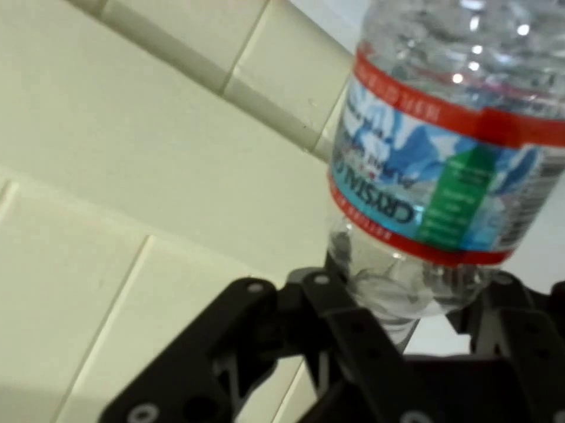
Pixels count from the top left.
Operator: What is the range offset of point 254,123 behind point 219,327? Answer in mm.
Robot: Approx. 188 mm.
Operator: what depth is point 342,95 at
Answer in mm.
Robot: Approx. 333 mm.
Operator: Give me the depth of point 316,29. Answer in mm.
Robot: Approx. 311 mm.
